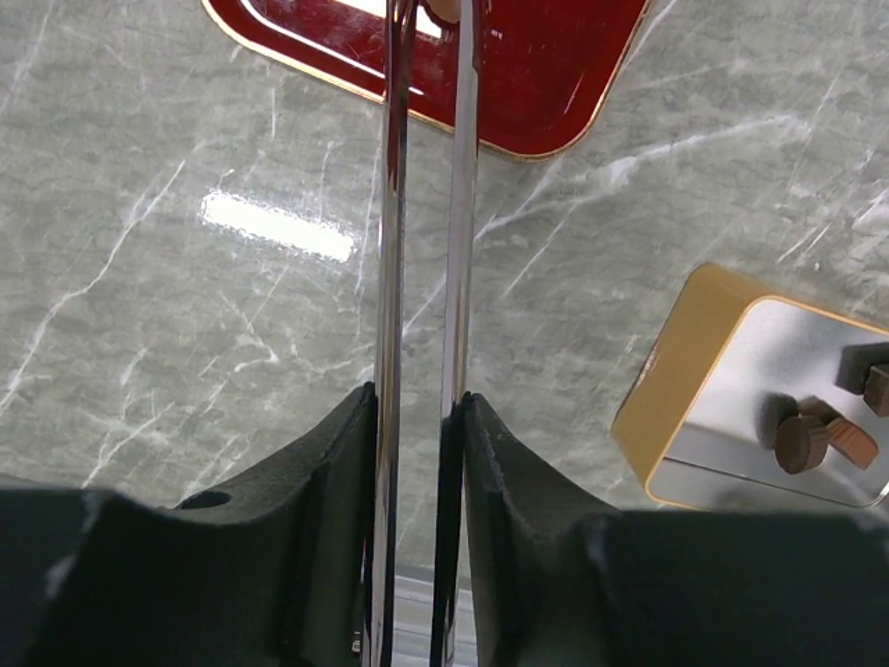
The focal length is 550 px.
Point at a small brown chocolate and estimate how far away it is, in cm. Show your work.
Pixel: (800, 438)
Endpoints: (801, 416), (801, 471)
Size in the image = 471 - 416 = 55 px
Actual size ~ 3.1 cm
Depth = focal length * actual size / size in the image = 550 * 3.1 / 55 = 31.0 cm
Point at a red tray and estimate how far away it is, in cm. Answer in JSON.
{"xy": [553, 52], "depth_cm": 23.1}
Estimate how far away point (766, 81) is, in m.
0.24
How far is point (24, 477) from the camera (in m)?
0.31
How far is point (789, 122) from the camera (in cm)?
25.0
